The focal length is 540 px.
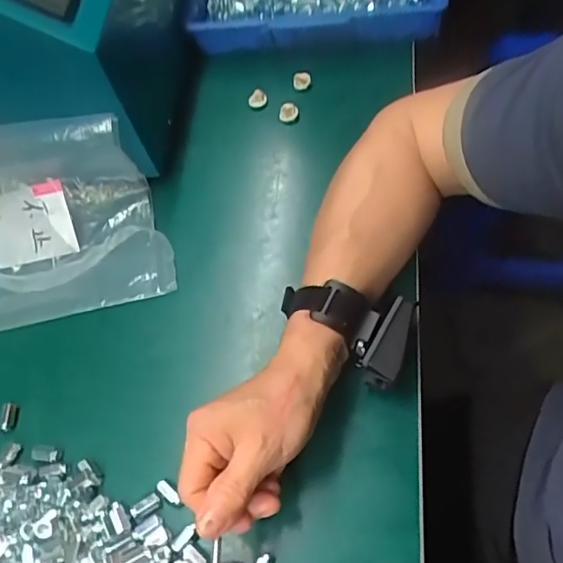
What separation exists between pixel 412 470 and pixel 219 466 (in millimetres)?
144

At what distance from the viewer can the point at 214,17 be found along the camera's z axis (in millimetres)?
663

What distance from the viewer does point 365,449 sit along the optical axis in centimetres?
41.0

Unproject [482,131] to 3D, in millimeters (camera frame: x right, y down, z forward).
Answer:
(138, -103, 372)

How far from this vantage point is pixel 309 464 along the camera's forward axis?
410mm

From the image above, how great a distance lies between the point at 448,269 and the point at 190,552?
2.386 ft

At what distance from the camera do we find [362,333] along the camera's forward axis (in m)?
0.407

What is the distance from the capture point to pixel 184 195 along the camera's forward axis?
1.785 ft

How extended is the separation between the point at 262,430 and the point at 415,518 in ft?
0.434

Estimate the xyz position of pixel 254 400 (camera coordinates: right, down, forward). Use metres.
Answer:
(-0.018, 0.080, 0.363)

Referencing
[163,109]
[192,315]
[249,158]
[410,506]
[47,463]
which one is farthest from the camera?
[163,109]

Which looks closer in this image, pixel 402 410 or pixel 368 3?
pixel 402 410

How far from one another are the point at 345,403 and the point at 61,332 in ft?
0.858

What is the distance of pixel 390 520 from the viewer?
38.6cm

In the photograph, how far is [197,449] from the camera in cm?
35.7

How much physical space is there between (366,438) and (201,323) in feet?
0.561

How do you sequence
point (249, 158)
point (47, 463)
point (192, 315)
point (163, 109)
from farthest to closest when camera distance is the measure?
point (163, 109) > point (249, 158) > point (192, 315) > point (47, 463)

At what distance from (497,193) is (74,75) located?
13.93 inches

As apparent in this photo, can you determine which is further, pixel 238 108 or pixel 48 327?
pixel 238 108

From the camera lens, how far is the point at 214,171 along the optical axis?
0.564 metres

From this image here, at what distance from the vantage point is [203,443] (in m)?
0.357

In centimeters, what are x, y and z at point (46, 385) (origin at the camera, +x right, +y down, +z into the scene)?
(-20.5, 9.1, 47.3)

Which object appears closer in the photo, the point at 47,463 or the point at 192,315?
the point at 47,463
